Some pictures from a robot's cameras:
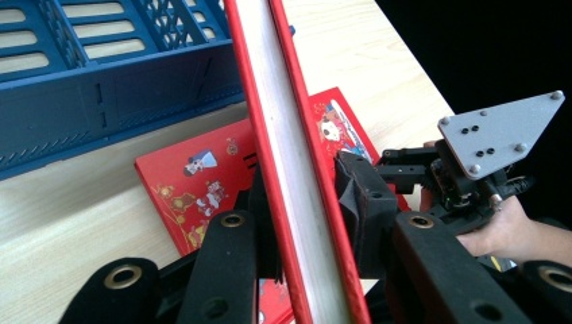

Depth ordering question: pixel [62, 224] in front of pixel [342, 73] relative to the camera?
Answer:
Yes
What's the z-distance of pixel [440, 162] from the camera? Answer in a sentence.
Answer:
The camera is separated from pixel [440, 162] by 25.5 cm.
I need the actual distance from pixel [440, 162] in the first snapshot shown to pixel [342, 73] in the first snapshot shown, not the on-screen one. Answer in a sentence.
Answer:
The distance separating pixel [440, 162] in the first snapshot shown and pixel [342, 73] in the first snapshot shown is roughly 21.0 cm.
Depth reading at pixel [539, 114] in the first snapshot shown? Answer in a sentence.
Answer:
Pixel [539, 114] in the first snapshot shown is at a depth of 20.1 cm.
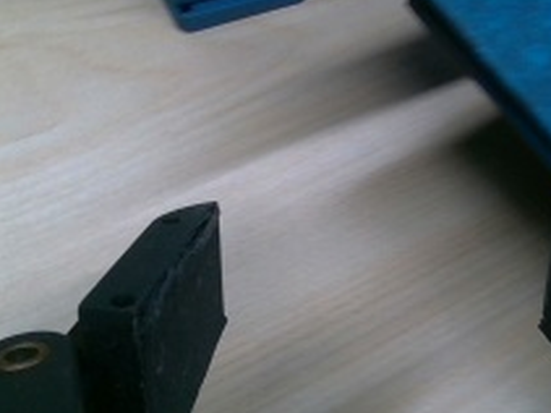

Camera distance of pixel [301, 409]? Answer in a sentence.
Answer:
Along the camera's viewing axis, pixel [301, 409] is 11.9 cm out.
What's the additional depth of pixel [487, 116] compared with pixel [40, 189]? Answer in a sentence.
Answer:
Pixel [487, 116] is farther from the camera than pixel [40, 189] by 2.4 cm.
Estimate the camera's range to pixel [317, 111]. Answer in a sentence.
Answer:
The range from the camera to pixel [317, 111] is 15.3 cm.
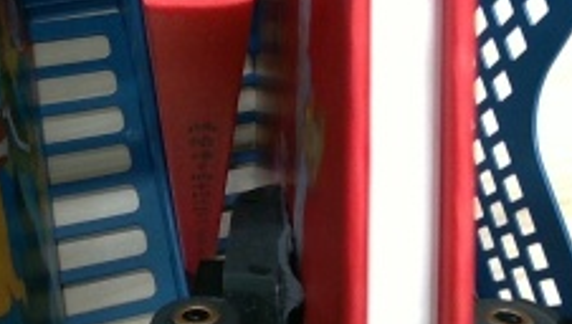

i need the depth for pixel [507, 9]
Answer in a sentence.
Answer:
The camera sees pixel [507, 9] at a depth of 26.8 cm.
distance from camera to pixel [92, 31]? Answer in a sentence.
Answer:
The camera is separated from pixel [92, 31] by 32.8 cm.
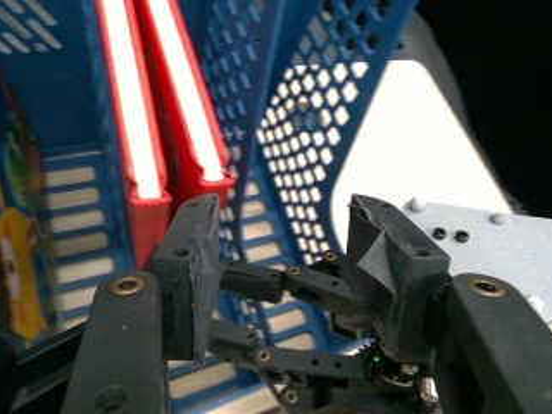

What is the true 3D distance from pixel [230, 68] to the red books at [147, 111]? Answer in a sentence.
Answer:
Going straight from pixel [230, 68] to the red books at [147, 111] covers 13.9 cm.
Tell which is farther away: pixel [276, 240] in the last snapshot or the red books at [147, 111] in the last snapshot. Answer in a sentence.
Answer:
Given pixel [276, 240] in the last snapshot and the red books at [147, 111] in the last snapshot, the farther one from the lens is pixel [276, 240] in the last snapshot.
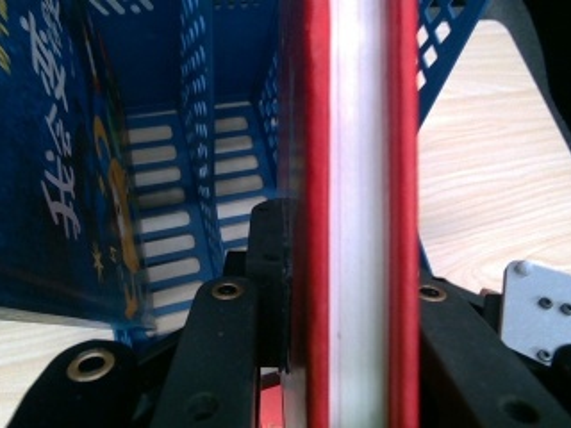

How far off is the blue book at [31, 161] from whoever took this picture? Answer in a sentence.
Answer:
The range from the camera to the blue book at [31, 161] is 10.7 cm.
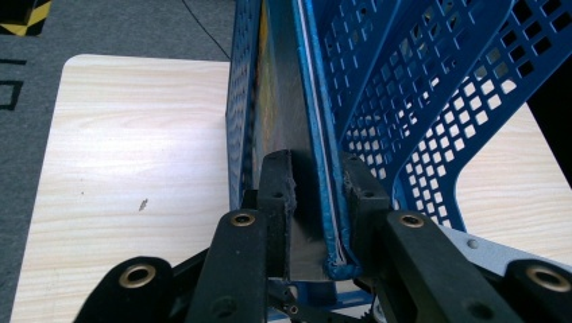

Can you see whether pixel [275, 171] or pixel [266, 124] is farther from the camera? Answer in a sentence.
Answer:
Of pixel [275, 171] and pixel [266, 124], the camera is farther from pixel [266, 124].
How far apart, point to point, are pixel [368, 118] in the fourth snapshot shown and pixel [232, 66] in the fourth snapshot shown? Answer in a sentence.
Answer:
The estimated distance from pixel [232, 66] in the fourth snapshot shown to pixel [368, 118] in the fourth snapshot shown is 32.1 cm.
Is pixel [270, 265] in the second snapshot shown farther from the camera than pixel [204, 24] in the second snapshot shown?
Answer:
No
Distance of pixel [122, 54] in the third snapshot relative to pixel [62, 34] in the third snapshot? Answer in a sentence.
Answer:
The direct distance between pixel [62, 34] in the third snapshot and pixel [122, 54] in the third snapshot works out to 3.7 cm.
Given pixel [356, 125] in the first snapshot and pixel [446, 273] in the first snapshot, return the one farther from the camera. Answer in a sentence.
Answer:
Ranking pixel [356, 125] in the first snapshot and pixel [446, 273] in the first snapshot by depth, the farther comes out as pixel [356, 125] in the first snapshot.
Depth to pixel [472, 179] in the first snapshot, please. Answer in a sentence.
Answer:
The range from the camera to pixel [472, 179] in the first snapshot is 21.0 cm.
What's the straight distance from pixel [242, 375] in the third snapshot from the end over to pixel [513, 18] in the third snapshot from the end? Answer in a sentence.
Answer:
The distance from pixel [242, 375] in the third snapshot from the end to pixel [513, 18] in the third snapshot from the end is 118.4 cm.
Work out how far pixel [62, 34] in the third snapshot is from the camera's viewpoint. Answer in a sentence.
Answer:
From the lens, pixel [62, 34] in the third snapshot is about 32.4 cm away.
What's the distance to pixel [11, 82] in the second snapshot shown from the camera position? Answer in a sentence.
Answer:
Pixel [11, 82] in the second snapshot shown lies at roughly 14.8 cm from the camera.
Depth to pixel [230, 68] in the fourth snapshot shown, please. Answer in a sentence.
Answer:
The distance from the camera to pixel [230, 68] in the fourth snapshot shown comes out to 24.3 cm.
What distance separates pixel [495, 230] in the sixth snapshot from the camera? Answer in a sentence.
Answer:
Seen from the camera, pixel [495, 230] in the sixth snapshot lies at a depth of 43.5 cm.
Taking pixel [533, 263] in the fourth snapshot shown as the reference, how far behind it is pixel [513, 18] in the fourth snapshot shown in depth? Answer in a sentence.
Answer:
The range offset of pixel [513, 18] in the fourth snapshot shown beyond pixel [533, 263] in the fourth snapshot shown is 91.3 cm.
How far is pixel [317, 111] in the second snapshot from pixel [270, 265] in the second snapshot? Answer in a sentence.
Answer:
The estimated distance from pixel [270, 265] in the second snapshot to pixel [317, 111] in the second snapshot is 4.6 cm.
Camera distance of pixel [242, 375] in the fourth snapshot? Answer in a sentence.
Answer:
Looking through the camera, pixel [242, 375] in the fourth snapshot is about 32.7 cm away.
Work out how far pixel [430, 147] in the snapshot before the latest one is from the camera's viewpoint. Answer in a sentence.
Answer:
Pixel [430, 147] in the snapshot before the latest one lies at roughly 47.5 cm from the camera.
